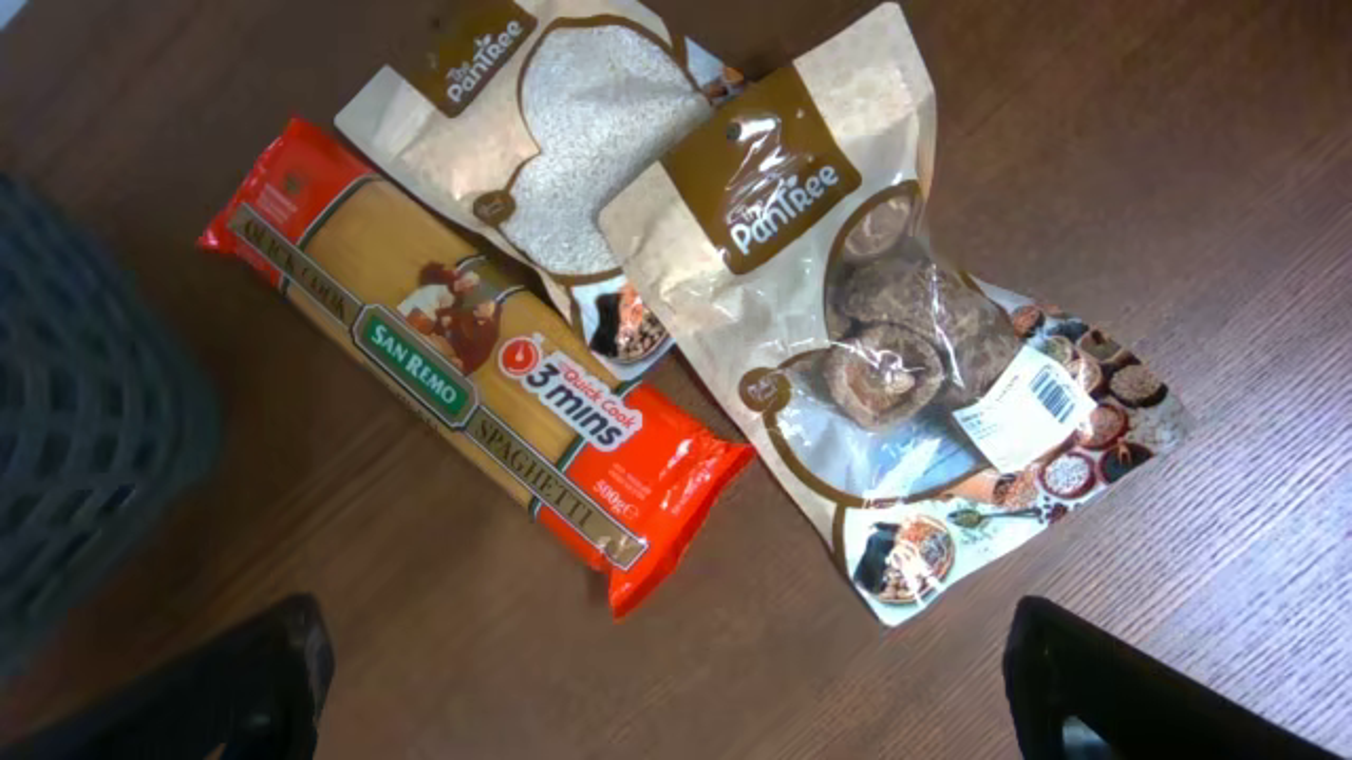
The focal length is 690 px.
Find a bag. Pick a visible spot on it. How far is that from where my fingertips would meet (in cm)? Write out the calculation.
Where the fingertips would meet: at (668, 631), depth ≈ 9.5 cm
Bag: at (945, 412), depth ≈ 29.9 cm
Ahead = object depth - fingertip depth = 29.9 - 9.5 = 20.4 cm
Right of the fingertips ≈ 12.0 cm
Down from the fingertips ≈ -2.0 cm
Total distance = √(ahead² + right² + down²) = √(20.4² + 12.0² + (-2.0)²) = 23.8 cm
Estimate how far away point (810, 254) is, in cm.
30.0
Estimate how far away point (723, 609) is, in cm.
32.4
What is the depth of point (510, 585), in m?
0.345
